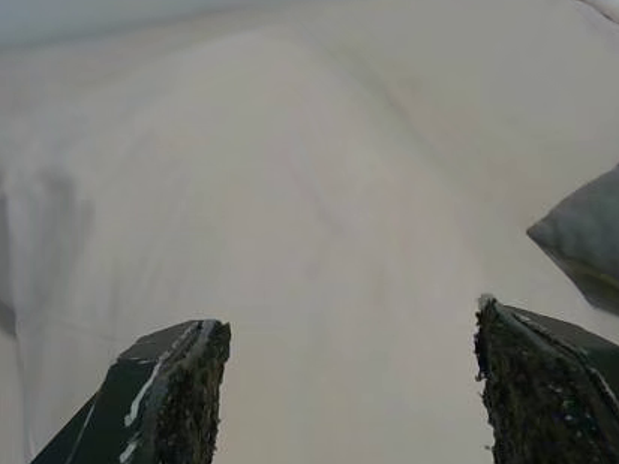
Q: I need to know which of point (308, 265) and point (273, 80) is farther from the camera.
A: Point (273, 80).
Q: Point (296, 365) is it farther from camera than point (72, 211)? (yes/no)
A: No.
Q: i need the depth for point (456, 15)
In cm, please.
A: 88.6 centimeters.
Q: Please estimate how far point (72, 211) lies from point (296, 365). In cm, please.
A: 17.2 centimeters.
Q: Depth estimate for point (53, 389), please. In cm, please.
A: 30.0 centimeters.
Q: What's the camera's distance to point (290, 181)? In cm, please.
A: 35.5 centimeters.
